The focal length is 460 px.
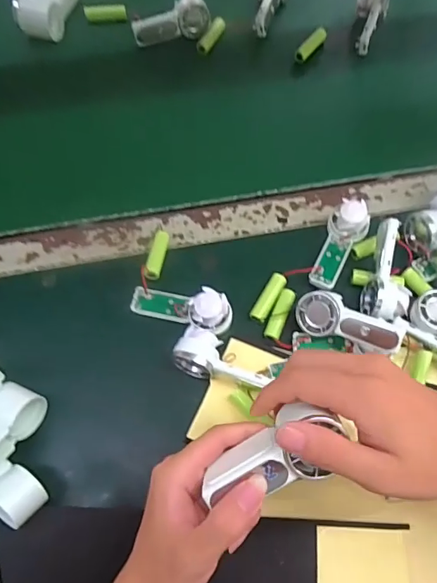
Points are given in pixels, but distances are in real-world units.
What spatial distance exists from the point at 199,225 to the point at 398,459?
31.5cm

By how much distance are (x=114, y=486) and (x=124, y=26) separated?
0.55 metres

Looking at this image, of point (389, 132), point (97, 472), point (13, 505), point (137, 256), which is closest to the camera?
point (13, 505)

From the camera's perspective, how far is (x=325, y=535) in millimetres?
354

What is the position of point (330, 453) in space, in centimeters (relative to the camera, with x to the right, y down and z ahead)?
(6.2, 9.0, 24.4)

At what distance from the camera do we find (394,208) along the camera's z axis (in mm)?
486

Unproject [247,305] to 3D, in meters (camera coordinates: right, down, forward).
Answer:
(0.028, 0.015, 0.441)

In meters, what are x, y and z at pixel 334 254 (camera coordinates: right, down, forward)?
(0.114, -0.036, 0.450)

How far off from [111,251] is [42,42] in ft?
1.02

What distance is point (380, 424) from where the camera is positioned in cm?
24.5

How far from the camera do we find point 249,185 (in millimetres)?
620

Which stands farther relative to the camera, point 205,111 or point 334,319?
point 205,111

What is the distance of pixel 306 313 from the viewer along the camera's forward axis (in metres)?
0.41

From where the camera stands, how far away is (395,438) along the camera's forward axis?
0.24 m

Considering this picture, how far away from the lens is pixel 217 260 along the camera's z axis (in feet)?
1.53

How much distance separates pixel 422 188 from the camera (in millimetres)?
492

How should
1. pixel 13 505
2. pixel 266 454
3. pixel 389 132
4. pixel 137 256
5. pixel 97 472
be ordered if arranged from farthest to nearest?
pixel 389 132 > pixel 137 256 > pixel 97 472 > pixel 13 505 > pixel 266 454

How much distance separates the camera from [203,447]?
11.59 inches

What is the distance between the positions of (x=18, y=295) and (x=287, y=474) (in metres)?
0.32

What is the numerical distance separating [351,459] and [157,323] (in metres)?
0.24

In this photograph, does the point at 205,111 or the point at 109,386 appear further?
the point at 205,111

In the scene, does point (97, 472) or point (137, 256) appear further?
point (137, 256)

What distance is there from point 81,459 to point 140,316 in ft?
0.45
